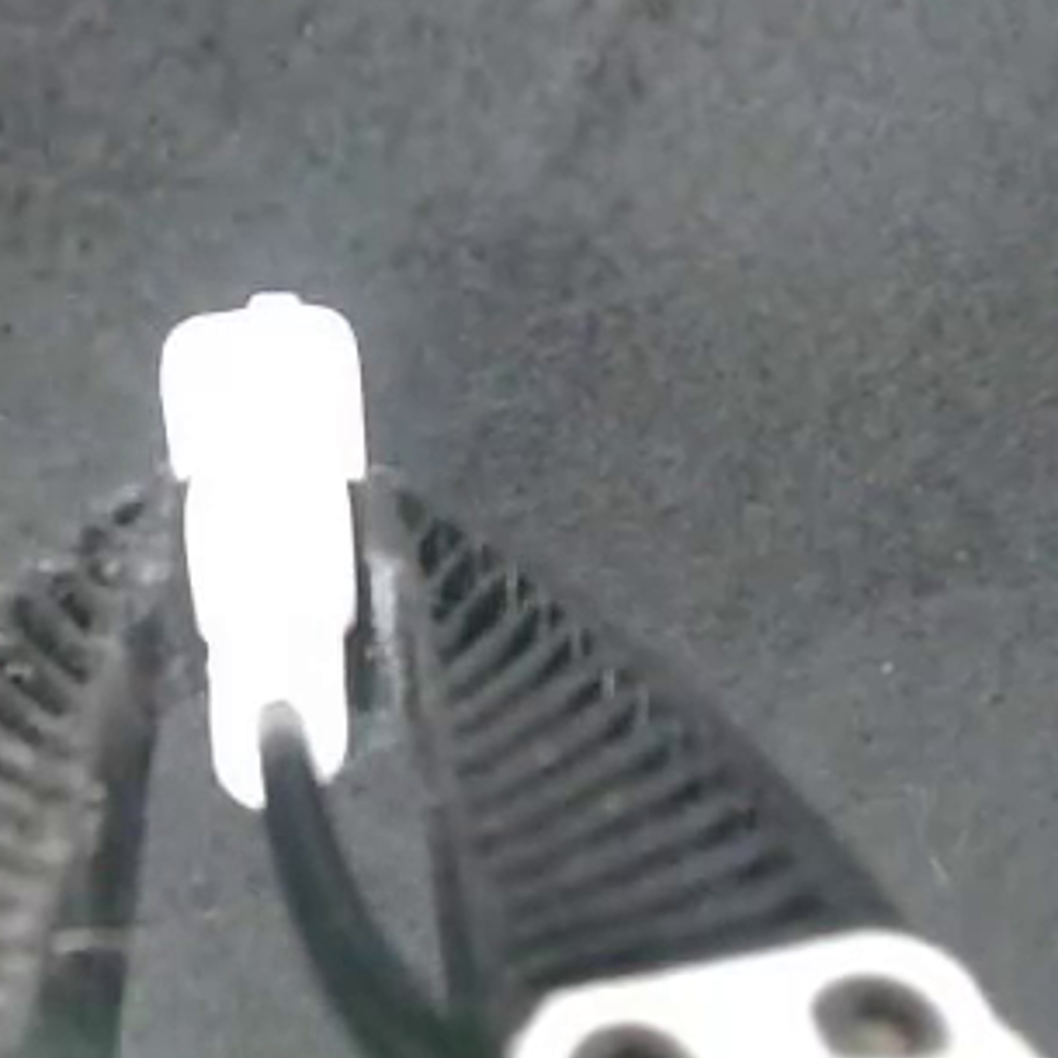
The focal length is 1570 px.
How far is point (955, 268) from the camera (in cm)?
15.7
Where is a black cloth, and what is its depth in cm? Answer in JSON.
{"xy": [952, 26], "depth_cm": 15.3}
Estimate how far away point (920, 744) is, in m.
0.167
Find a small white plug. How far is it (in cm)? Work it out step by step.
Position in the image: (258, 424)
Endpoints: (189, 556), (351, 541)
Apparent size = √((351 - 189)² + (556 - 541)²) = 163 px
True size ≈ 1.3 cm
Depth = focal length × true size / apparent size = 1570 × 1.3 / 163 = 12.5 cm
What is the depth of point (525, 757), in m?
0.094
